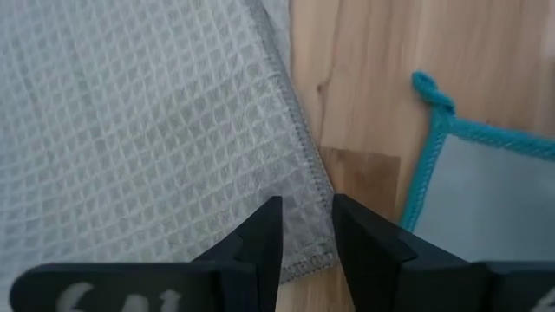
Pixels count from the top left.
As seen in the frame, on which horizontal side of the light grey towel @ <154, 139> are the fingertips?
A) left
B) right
B
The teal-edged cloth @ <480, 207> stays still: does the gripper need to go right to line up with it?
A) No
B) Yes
B
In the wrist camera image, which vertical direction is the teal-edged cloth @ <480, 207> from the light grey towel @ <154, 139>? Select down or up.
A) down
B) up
A
